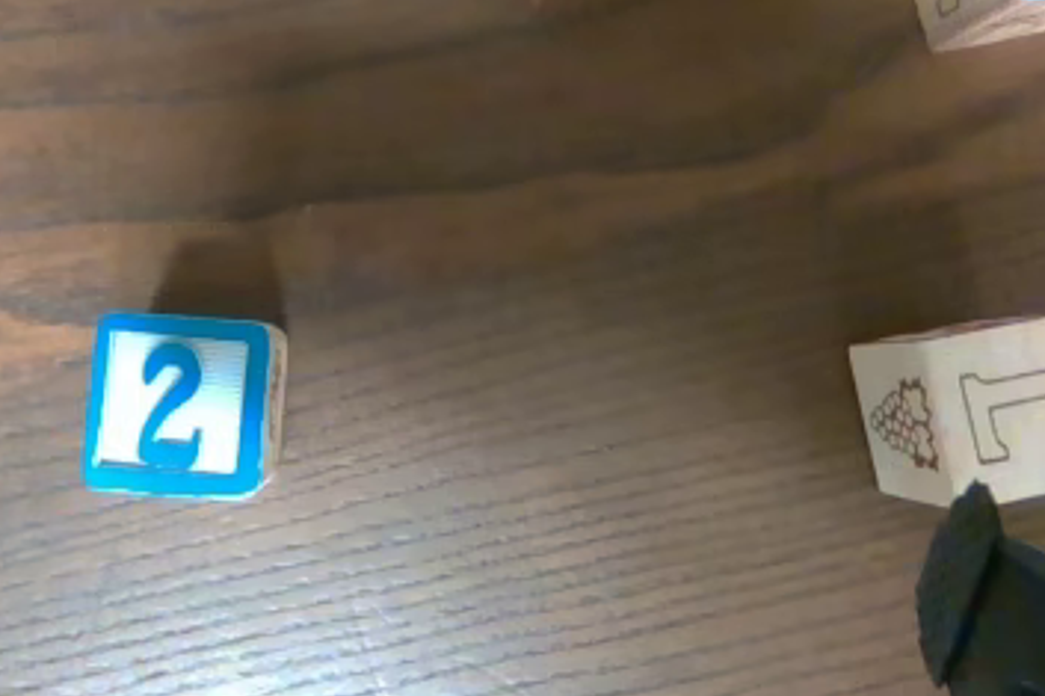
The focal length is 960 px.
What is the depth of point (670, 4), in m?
0.21
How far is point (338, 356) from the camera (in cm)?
19.5
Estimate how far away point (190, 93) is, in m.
0.20
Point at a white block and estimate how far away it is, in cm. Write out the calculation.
Position in the image: (978, 395)
Edge pixels: (966, 327), (998, 499)
Size in the image = √((998 - 966)² + (499 - 327)²) = 175 px
Real size ≈ 3.0 cm
Depth = focal length · real size / size in the image = 960 · 3.0 / 175 = 16.5 cm
